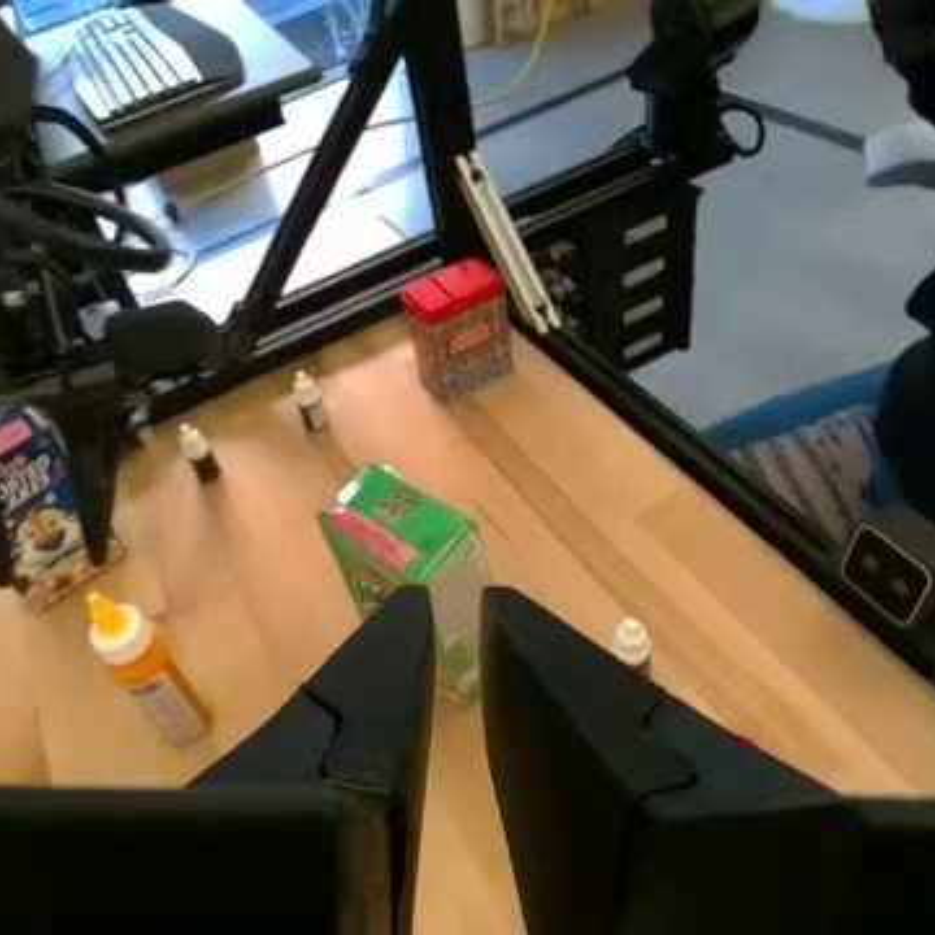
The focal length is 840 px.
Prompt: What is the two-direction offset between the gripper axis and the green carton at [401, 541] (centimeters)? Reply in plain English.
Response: Move 0.2 cm right and 10.3 cm down.

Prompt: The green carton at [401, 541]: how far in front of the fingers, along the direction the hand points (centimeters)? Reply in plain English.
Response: Around 25.2 cm forward.

